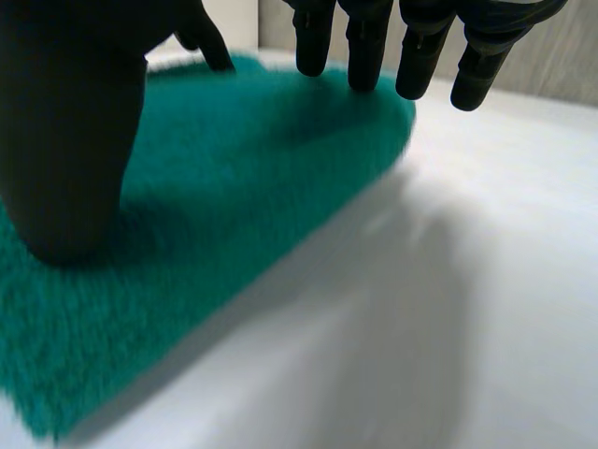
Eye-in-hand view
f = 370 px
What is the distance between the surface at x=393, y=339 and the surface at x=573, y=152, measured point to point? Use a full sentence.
The vector from the surface at x=393, y=339 to the surface at x=573, y=152 has a length of 0.295m.
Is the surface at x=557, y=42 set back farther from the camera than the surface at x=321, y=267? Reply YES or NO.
YES.
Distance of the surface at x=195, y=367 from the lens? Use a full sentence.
The camera is separated from the surface at x=195, y=367 by 0.122m.
